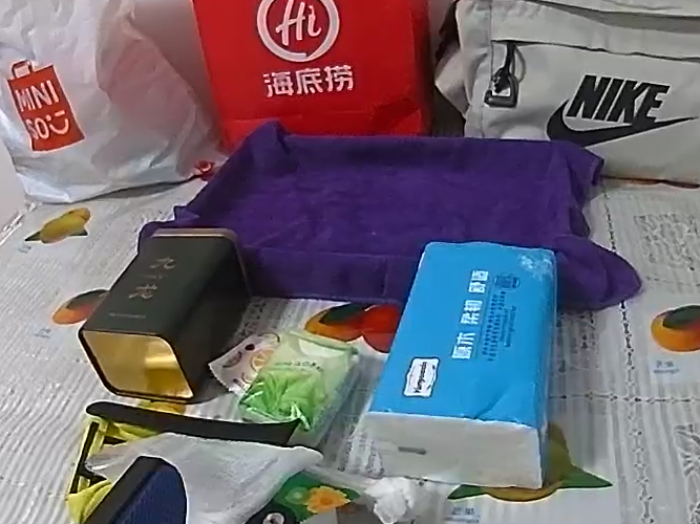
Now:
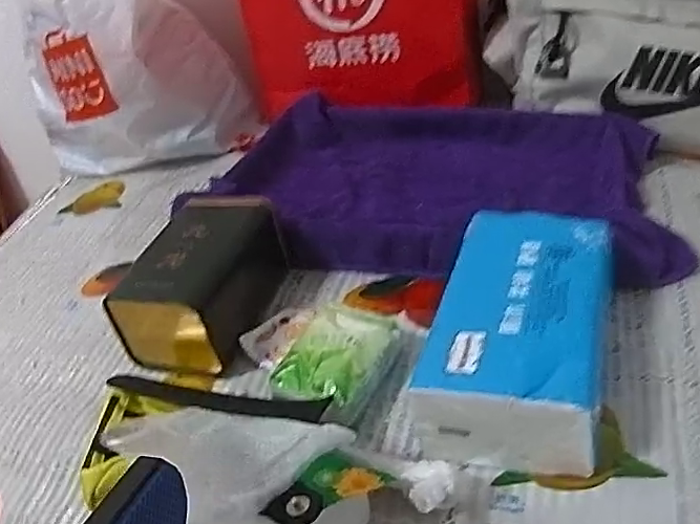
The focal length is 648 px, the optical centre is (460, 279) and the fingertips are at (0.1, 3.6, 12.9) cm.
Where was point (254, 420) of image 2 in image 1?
[226, 443]
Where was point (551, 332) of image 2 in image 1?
[500, 356]
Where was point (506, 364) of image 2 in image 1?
[459, 386]
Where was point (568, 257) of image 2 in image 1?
[515, 285]
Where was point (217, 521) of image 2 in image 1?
out of view
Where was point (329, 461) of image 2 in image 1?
[299, 480]
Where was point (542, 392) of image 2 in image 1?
[492, 412]
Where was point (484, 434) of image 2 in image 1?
[440, 452]
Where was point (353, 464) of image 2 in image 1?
[320, 483]
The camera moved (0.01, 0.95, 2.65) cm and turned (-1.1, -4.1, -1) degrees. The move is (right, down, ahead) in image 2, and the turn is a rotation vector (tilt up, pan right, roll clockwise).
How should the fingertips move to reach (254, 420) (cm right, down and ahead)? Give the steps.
Same point in image 1: (226, 443)
Lens distortion: too large to triangulate
Estimated depth ~ 31.4 cm
Right of the camera ~ -10.6 cm
Down from the camera ~ 7.2 cm
From the fingertips = (right, down, depth) - fingertips = (-10.6, 7.2, 31.4) - (0.1, 3.6, 12.9) = (-10.7, 3.6, 18.5) cm
Between the fingers? no
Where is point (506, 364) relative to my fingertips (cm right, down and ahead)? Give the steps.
Same point in image 1: (459, 386)
Lens distortion: too large to triangulate
Estimated depth ~ 30.3 cm
Right of the camera = (x - centre x) * depth / focal length = (506 - 460) * 30.3 / 648 = 2.2 cm
Down from the camera = (y - centre y) * depth / focal length = (364 - 279) * 30.3 / 648 = 4.0 cm
From the fingertips = (right, down, depth) - fingertips = (2.2, 4.0, 30.3) - (0.1, 3.6, 12.9) = (2.1, 0.4, 17.4) cm
Between the fingers? no
